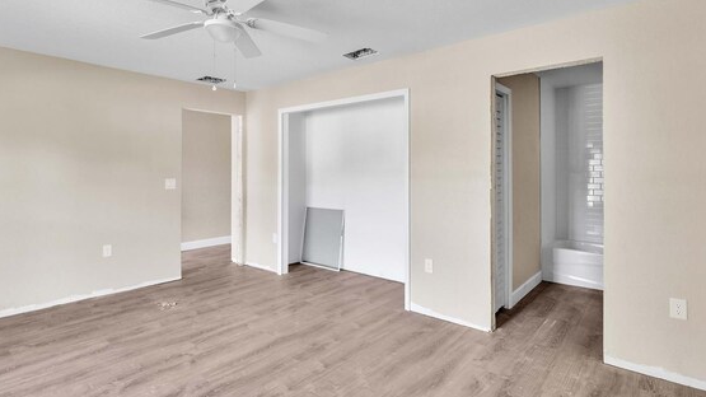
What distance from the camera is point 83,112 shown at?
3897 millimetres

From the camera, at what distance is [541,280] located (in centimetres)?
475

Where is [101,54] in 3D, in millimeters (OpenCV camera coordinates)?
(-2321, -1330, 3563)

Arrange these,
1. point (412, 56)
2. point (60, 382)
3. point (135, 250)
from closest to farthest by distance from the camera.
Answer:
point (60, 382) < point (412, 56) < point (135, 250)

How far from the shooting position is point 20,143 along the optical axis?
3522 mm

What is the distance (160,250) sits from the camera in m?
4.58

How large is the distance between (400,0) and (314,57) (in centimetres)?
142

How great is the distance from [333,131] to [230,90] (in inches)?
58.1

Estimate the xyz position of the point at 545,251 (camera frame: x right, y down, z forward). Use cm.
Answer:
(224, 61, 476)

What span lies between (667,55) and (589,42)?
17.5 inches

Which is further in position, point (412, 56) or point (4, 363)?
point (412, 56)

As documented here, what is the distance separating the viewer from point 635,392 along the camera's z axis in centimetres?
241

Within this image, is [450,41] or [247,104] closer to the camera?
[450,41]

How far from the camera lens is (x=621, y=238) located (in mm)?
2675

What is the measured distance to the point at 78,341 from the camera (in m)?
3.02

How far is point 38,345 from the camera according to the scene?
2947 mm

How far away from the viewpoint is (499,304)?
3.79 m

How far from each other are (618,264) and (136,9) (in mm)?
3578

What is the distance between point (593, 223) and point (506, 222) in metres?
1.97

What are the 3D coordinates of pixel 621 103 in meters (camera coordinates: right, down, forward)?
(1.74, -0.62, 2.63)

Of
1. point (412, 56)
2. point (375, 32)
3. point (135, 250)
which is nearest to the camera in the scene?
point (375, 32)

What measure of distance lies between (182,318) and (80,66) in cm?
268

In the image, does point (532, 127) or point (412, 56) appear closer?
point (412, 56)
